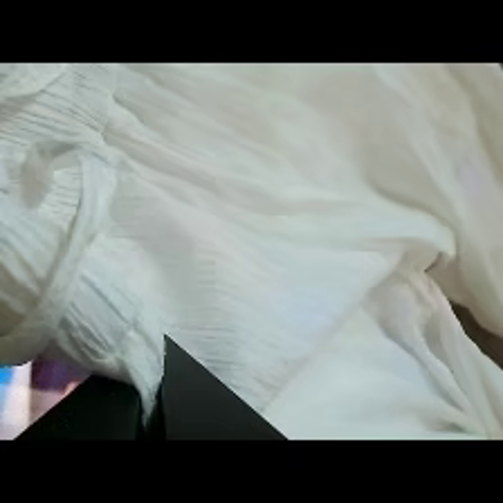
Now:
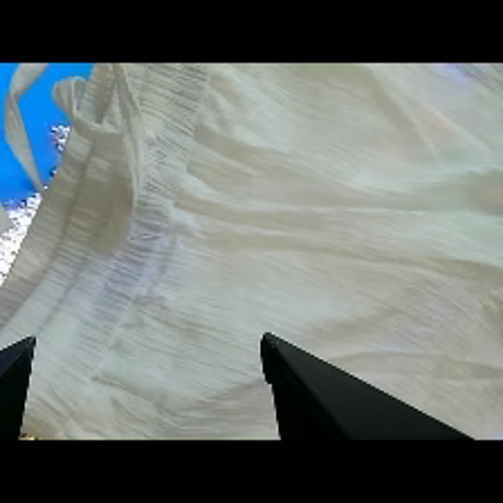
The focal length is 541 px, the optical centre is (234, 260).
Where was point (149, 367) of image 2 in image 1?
out of view
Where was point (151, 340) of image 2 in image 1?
out of view
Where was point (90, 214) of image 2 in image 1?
out of view
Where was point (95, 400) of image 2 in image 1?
out of view
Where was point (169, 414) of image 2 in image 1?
out of view
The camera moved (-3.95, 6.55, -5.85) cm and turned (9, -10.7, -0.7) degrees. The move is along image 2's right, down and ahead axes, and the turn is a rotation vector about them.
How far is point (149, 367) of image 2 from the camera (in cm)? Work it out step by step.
In image 1: out of view, so can't triangulate
Estimated depth ~ 31.5 cm
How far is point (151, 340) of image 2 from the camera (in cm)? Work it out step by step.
In image 1: out of view, so can't triangulate
Estimated depth ~ 31.4 cm
